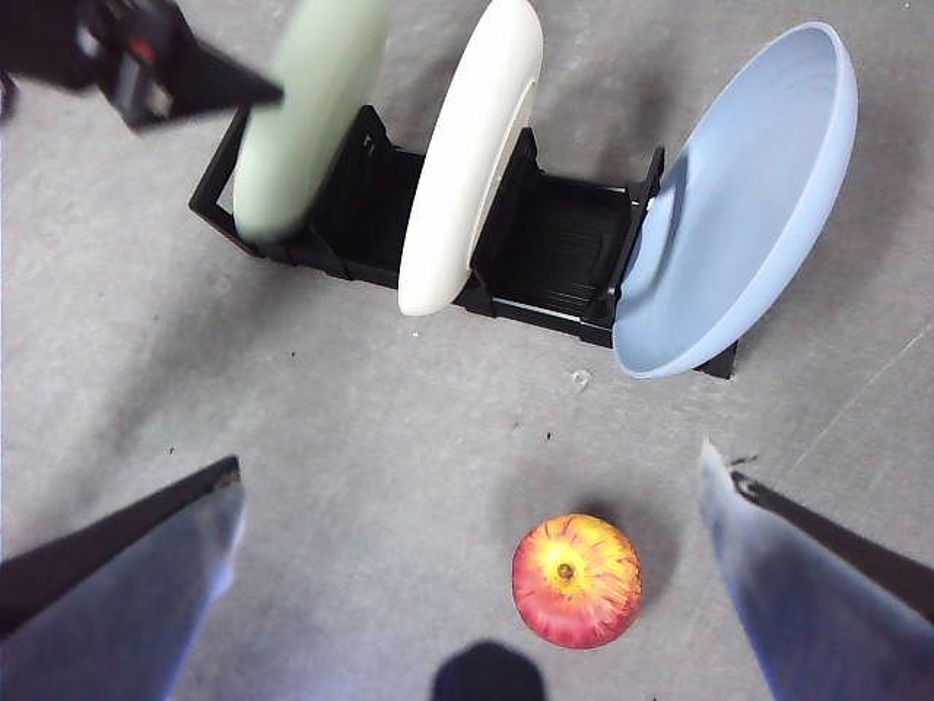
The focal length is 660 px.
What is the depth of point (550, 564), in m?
0.355
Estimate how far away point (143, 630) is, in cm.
9.2
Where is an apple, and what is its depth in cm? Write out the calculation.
Location: (578, 580)
Endpoints: (512, 581), (641, 581)
Size in the image = 641 - 512 = 129 px
True size ~ 6.8 cm
Depth = focal length * true size / size in the image = 660 * 6.8 / 129 = 34.8 cm
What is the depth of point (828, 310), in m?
0.419
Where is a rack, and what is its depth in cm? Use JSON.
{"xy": [540, 249], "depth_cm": 48.4}
